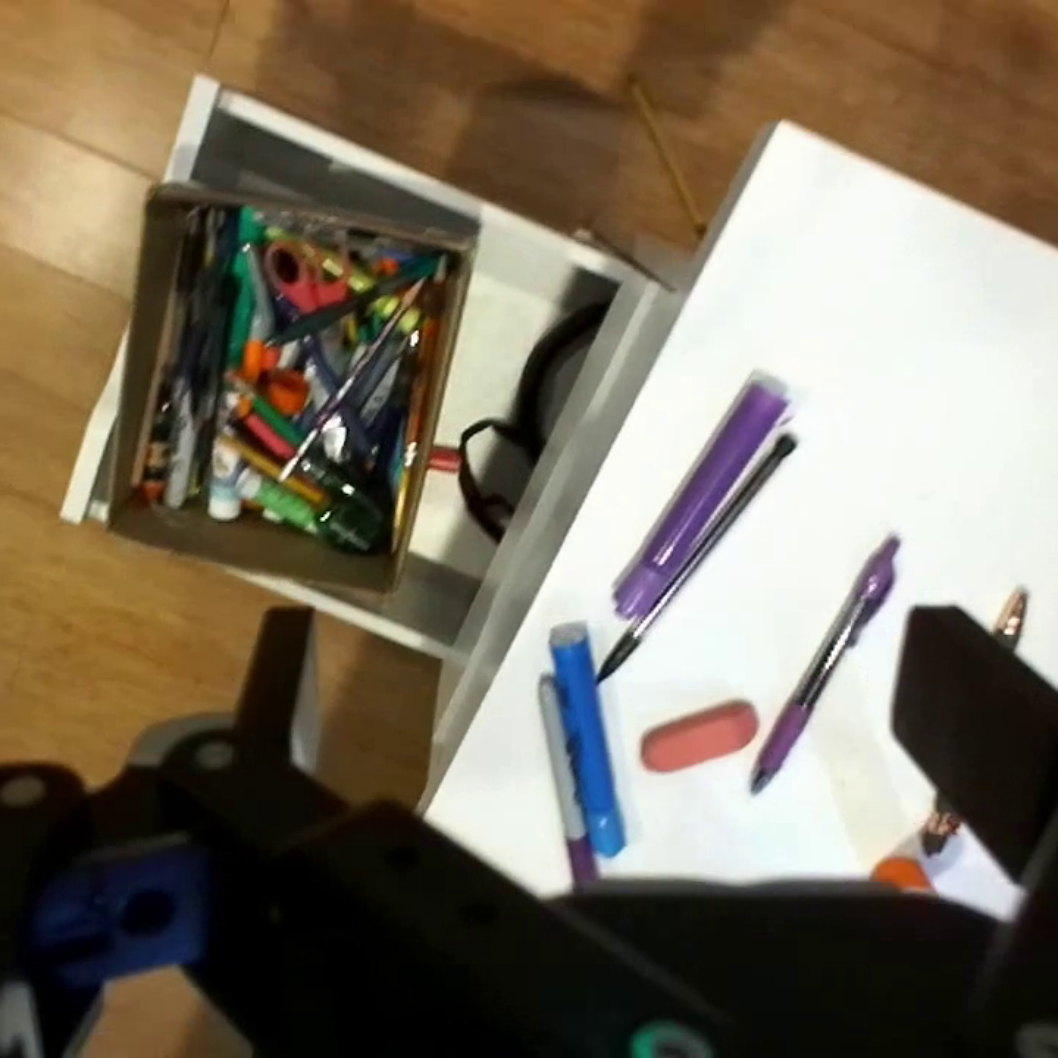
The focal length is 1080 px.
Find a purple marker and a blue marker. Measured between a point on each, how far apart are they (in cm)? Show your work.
Purple marker: pixel (760, 406), depth ≈ 46.5 cm
Blue marker: pixel (570, 651), depth ≈ 50.9 cm
Gap in the image plane ≈ 13.4 cm
Depth gap = 50.9 − 46.5 = 4.4 cm
Total distance = √(gap in the image plane² + depth gap²) = √(13.4² + 4.4²) = 14.1 cm
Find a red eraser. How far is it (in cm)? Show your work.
Pixel: (714, 732)
Opposite edges: (641, 758), (758, 717)
Size in the image = √((758 − 641)² + (758 − 717)²) = 124 px
Physical size ≈ 5.9 cm
Distance from the camera = focal length × physical size / size in the image = 1080 × 5.9 / 124 = 51.4 cm
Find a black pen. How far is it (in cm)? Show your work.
Pixel: (747, 490)
Opposite edges: (596, 680), (791, 435)
Size in the image = √((791 − 596)² + (680 − 435)²) = 313 px
Physical size ≈ 14.6 cm
Distance from the camera = focal length × physical size / size in the image = 1080 × 14.6 / 313 = 50.4 cm
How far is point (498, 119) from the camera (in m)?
1.168
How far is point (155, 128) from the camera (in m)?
1.163
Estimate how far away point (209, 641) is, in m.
1.346
